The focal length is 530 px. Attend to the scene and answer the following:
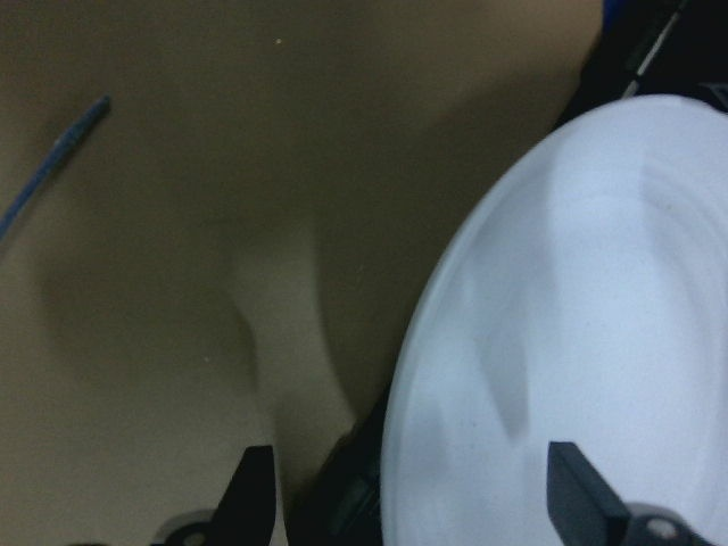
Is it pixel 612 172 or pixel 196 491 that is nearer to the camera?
pixel 612 172

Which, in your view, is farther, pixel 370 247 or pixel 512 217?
pixel 370 247

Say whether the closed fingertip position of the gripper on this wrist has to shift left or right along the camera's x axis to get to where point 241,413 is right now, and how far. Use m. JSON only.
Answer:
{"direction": "left", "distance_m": 0.055}

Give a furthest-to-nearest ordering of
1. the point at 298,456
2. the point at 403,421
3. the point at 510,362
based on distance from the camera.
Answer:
the point at 298,456, the point at 510,362, the point at 403,421

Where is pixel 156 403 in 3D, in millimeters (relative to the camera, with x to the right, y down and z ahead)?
(-68, 41, 170)

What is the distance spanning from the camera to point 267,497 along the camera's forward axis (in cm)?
13.9

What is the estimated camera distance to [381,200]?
175 millimetres

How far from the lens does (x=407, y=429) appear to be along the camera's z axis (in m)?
0.146

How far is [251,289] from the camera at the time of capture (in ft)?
0.557

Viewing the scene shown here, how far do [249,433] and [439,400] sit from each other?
0.072 metres

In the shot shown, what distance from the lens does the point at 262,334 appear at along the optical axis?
17.5 cm

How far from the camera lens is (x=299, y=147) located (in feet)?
0.530

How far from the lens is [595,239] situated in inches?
6.86

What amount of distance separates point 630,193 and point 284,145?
11.2cm

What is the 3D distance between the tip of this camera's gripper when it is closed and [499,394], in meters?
0.037

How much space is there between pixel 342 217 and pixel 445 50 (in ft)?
0.203

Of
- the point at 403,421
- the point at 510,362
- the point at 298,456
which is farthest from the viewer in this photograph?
the point at 298,456

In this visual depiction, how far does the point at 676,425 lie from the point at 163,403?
0.618 feet

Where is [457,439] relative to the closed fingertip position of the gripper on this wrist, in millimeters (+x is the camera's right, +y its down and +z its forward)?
(15, -7, 0)

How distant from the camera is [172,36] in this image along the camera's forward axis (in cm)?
14.3

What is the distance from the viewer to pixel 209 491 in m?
0.186

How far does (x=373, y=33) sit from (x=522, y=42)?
0.052m

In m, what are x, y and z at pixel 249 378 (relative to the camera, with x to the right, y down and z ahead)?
(-0.040, 0.035, 0.178)

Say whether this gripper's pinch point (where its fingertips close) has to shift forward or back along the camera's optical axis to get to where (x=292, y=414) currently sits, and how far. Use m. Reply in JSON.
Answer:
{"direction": "forward", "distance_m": 0.027}

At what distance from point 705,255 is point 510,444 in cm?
10.1

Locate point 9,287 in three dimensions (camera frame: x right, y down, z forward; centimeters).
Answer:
(-10.0, 0.3, 14.8)

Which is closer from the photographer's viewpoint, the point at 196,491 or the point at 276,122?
the point at 276,122
